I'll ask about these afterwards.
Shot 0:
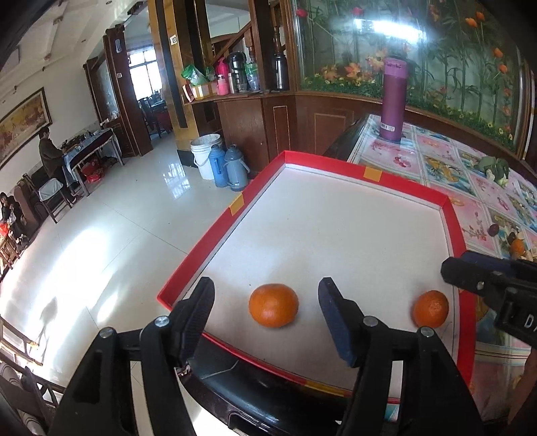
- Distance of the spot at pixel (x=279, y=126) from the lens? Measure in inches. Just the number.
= 54.7
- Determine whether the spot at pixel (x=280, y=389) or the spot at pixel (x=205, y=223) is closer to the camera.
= spot at pixel (x=280, y=389)
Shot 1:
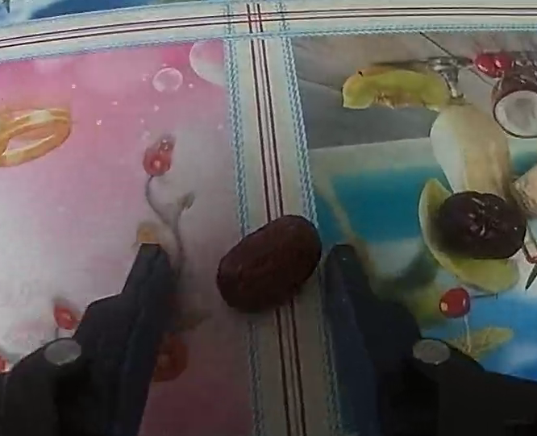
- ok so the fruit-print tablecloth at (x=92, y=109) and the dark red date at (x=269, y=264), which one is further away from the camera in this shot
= fruit-print tablecloth
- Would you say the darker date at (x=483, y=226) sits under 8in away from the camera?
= Yes.
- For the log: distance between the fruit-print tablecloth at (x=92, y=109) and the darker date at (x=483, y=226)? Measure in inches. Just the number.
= 4.8
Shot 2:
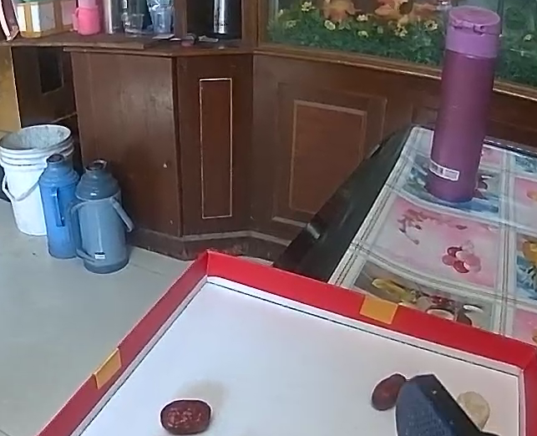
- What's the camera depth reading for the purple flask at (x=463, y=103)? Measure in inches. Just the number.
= 21.4
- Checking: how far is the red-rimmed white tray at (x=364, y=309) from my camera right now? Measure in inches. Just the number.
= 14.1
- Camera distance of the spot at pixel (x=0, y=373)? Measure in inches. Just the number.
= 48.5
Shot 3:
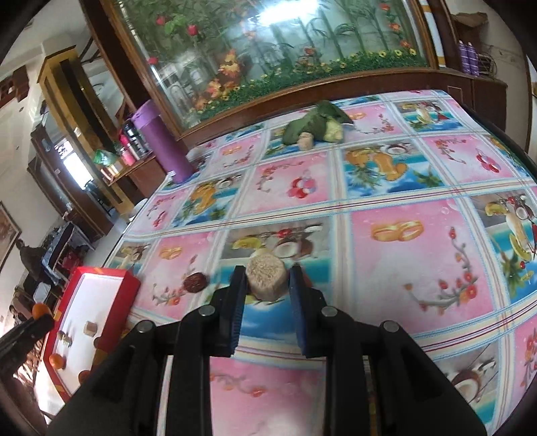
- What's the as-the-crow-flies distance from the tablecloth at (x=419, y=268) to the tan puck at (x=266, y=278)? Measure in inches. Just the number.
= 4.9
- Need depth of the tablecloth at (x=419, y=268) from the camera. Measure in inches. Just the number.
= 5.1
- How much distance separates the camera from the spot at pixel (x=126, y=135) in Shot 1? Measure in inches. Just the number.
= 5.8
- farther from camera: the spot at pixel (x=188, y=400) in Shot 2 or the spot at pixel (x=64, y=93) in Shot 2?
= spot at pixel (x=64, y=93) in Shot 2
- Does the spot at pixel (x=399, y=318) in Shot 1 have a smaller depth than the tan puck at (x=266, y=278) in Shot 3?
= Yes.
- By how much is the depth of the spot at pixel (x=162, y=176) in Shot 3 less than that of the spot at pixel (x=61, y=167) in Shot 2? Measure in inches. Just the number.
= 8.8
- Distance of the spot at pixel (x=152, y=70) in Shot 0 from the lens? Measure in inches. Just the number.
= 121.3
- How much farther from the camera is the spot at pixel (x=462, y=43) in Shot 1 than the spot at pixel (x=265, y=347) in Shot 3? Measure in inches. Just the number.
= 1.0
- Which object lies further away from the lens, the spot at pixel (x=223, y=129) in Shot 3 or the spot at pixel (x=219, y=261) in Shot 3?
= spot at pixel (x=223, y=129) in Shot 3
